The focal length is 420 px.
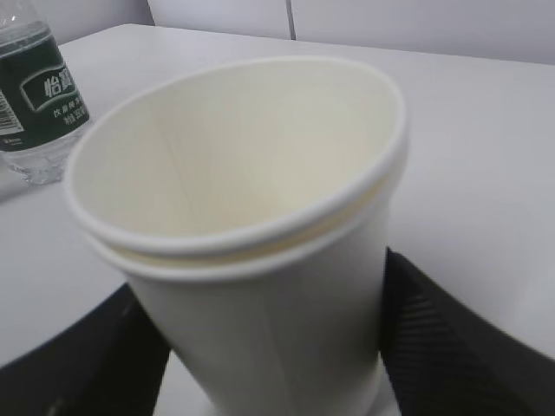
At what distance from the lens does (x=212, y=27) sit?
22.79 inches

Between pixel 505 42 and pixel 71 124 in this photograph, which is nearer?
pixel 71 124

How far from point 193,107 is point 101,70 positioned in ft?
1.47

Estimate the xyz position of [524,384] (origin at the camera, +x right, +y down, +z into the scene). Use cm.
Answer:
(3.6, 2.8, 6.3)

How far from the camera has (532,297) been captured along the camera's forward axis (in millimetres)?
144

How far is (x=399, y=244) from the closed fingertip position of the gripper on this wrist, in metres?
0.07

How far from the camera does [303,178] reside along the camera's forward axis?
4.87 inches

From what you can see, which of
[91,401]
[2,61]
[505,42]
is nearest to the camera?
[91,401]

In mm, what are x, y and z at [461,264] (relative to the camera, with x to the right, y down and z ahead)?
(69, 27, 162)

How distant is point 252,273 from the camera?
66mm

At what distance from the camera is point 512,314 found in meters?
0.14

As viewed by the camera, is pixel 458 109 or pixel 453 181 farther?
pixel 458 109

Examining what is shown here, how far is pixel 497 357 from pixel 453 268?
9.5 centimetres

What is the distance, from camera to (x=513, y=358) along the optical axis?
7.1cm

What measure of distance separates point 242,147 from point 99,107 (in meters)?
0.32

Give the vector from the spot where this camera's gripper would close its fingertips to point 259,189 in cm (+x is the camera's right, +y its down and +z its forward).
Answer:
(-0.5, -2.6, 0.8)

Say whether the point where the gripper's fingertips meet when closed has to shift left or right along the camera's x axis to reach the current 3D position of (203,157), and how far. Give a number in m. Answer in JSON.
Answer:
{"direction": "left", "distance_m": 0.020}

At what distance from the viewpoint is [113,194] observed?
3.72 inches

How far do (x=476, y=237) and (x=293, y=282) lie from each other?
127 mm

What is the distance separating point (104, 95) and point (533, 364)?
16.86 inches

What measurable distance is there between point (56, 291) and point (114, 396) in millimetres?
136

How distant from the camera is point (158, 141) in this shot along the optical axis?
0.365ft

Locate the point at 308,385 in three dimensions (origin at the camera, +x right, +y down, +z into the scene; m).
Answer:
(0.006, 0.043, 0.095)

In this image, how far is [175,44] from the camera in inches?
21.29

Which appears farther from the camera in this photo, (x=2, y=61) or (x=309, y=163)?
(x=2, y=61)

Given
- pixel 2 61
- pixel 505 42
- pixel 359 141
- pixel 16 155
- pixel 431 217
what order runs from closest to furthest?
pixel 359 141 < pixel 431 217 < pixel 2 61 < pixel 16 155 < pixel 505 42

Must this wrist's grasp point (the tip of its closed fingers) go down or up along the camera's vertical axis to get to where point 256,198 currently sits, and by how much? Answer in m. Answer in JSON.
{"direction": "up", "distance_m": 0.024}
